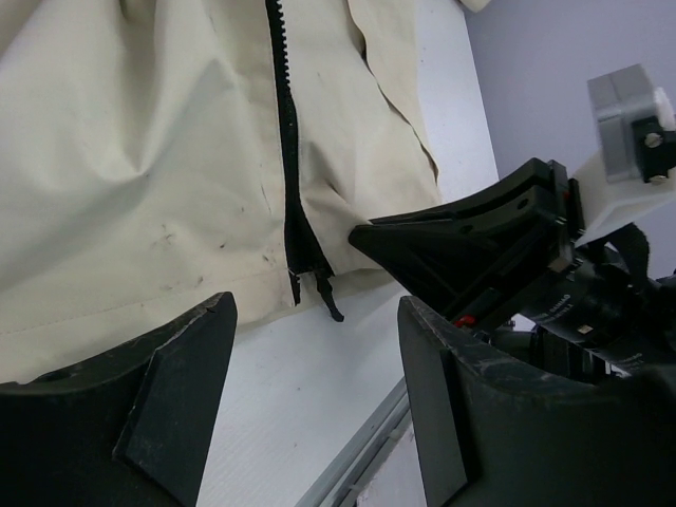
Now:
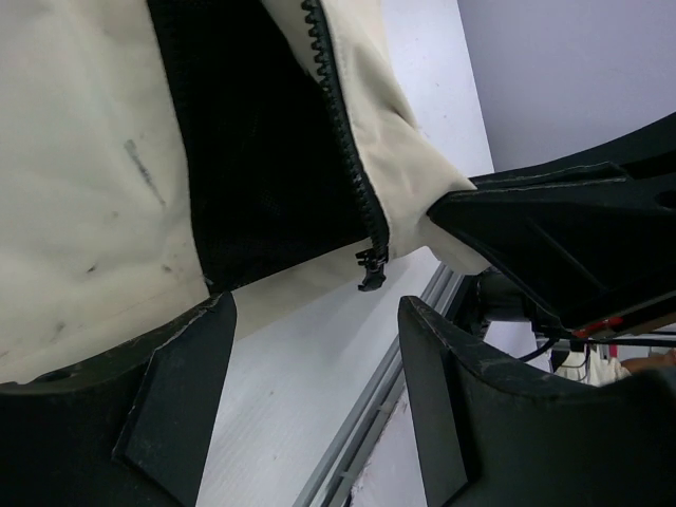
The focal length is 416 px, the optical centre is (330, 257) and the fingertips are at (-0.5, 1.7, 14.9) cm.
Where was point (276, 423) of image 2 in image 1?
[299, 416]
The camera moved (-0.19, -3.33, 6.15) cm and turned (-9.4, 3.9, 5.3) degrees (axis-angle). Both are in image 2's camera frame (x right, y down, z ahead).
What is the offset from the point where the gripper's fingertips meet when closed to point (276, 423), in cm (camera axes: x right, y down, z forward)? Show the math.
In image 1: (299, 416)
Lens distortion: small
With the camera's turn undone = (299, 416) rotated by (9.4, -3.9, -5.3) degrees = (284, 346)
Parallax in y = 346 - 423 = -77 px
Pixels from centre = 346 - 257 = 89 px
Depth = (focal length * move down - pixels from centre * move ahead) / parallax = (416 * (-3.33) - 89 * 6.15) / (-77) = (-1385.28 - 547.35) / (-77) = -1932.63 / (-77) = 25.1 cm
Right of the camera = (x - centre x) * depth / focal length = (276 - 330) * 25.1 / 416 = -3.3 cm
Down from the camera = (y - centre y) * depth / focal length = (423 - 257) * 25.1 / 416 = 10.0 cm
From the fingertips = (right, down, depth) - fingertips = (-3.3, 10.0, 25.1) - (-0.5, 1.7, 14.9) = (-2.8, 8.3, 10.2) cm
Between the fingers? no
